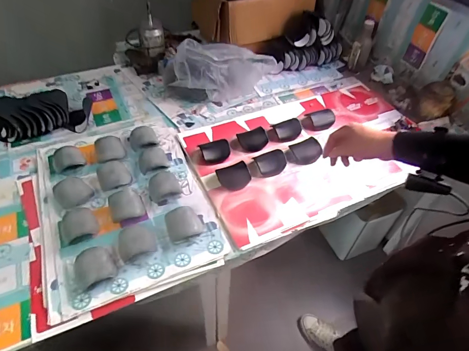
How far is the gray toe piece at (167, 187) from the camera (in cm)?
90.7
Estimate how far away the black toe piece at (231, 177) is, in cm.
94.6
